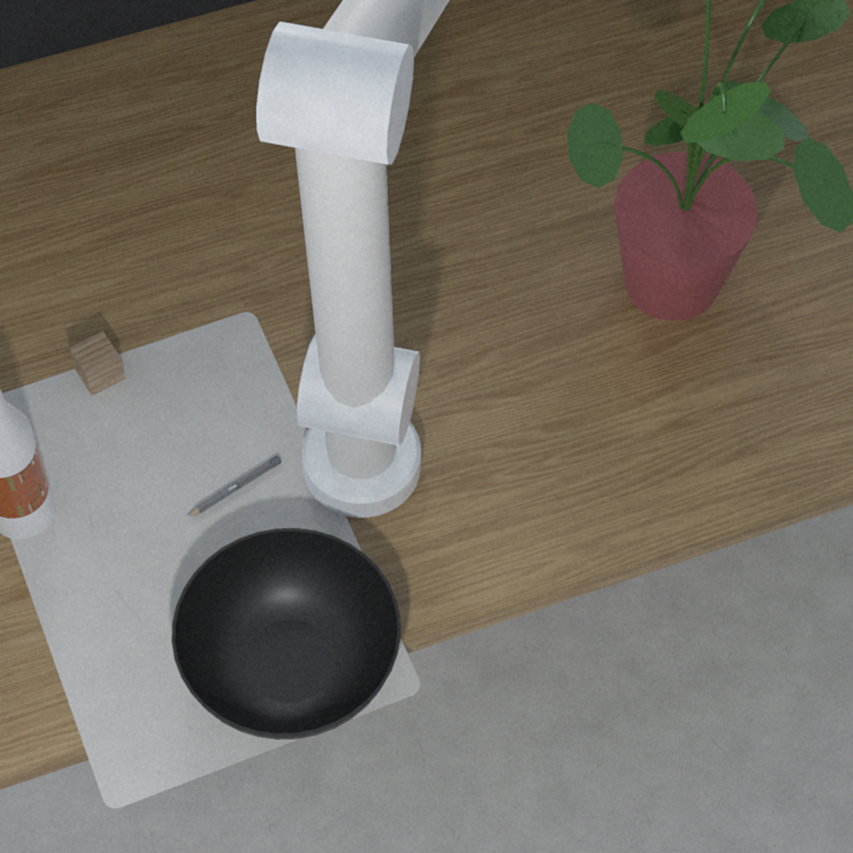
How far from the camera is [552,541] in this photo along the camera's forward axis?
188.7cm

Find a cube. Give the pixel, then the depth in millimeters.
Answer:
(97, 363), 1937 millimeters

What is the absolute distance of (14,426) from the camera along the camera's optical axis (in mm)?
1754

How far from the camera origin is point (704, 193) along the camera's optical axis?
1.94m

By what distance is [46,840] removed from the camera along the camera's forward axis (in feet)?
8.42

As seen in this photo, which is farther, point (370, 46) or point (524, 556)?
point (524, 556)

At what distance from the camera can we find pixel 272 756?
2.62 m

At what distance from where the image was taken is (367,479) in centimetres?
187.7

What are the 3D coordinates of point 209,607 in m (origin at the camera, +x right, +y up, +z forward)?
(-0.191, -0.160, 1.813)

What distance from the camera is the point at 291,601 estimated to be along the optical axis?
184.3 cm

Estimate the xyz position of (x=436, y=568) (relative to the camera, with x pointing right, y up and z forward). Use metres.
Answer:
(0.009, -0.129, 1.872)

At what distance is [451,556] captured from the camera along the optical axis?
1.88 metres

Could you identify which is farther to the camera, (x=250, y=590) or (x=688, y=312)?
(x=688, y=312)

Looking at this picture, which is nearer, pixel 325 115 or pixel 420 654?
pixel 325 115

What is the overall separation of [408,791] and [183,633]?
887mm

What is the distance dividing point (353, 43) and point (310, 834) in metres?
1.41

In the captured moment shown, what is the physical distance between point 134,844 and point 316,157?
1.36 meters

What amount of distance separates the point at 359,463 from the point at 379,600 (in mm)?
130
